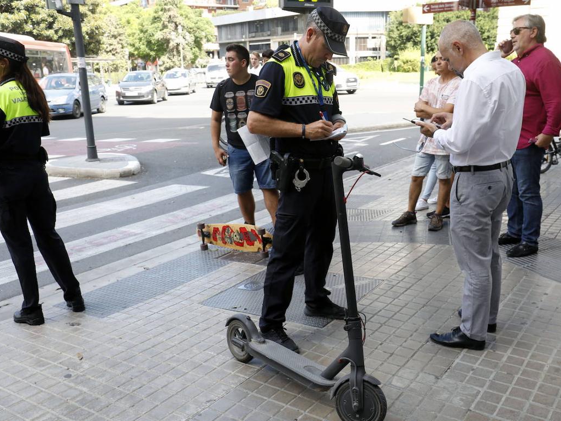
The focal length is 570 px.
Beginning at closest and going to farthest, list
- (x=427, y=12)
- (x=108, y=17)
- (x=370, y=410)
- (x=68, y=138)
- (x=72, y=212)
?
(x=370, y=410) → (x=72, y=212) → (x=427, y=12) → (x=68, y=138) → (x=108, y=17)

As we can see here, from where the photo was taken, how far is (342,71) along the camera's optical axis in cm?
3336

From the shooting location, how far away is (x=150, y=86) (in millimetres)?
28361

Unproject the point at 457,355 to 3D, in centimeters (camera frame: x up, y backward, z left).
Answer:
(-90, -353, -110)

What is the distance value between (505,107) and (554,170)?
7246mm

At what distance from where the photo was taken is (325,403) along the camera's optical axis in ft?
10.1

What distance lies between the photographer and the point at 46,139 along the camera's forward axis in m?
15.8

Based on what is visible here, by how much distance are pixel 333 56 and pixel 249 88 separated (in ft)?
7.92

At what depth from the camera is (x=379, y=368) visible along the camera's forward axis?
3406 millimetres

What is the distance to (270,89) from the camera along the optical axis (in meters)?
3.39

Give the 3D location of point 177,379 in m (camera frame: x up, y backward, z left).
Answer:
(-1.00, -3.40, 0.61)

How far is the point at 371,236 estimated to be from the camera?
6226 mm

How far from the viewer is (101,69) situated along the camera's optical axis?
48.2 m

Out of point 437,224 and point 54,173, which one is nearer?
point 437,224

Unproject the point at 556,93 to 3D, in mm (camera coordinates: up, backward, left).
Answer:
(1008, -4866, -2385)

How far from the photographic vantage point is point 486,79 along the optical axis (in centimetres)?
319

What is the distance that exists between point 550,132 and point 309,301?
263 centimetres

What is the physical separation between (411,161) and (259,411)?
860 cm

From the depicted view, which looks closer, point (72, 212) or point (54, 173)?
point (72, 212)

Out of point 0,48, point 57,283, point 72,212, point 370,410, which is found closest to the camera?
point 370,410

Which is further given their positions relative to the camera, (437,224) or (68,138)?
(68,138)

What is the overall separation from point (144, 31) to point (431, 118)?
244 ft

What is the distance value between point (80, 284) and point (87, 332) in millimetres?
1260
